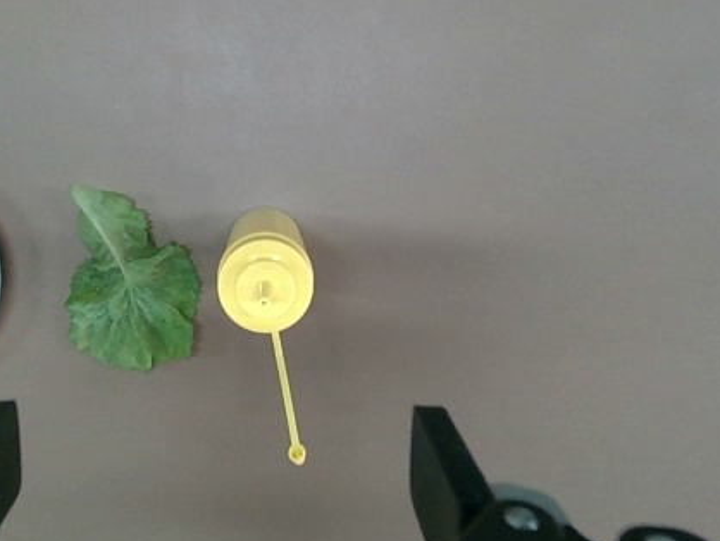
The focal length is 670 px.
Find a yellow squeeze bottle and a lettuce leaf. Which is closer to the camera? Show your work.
Yellow squeeze bottle: pixel (267, 276), depth ~ 41.0 cm
Lettuce leaf: pixel (133, 298), depth ~ 57.2 cm
Depths: 41.0 < 57.2
Closer: yellow squeeze bottle
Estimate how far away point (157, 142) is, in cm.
58.2
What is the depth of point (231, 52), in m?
0.576
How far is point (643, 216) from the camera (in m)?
0.583
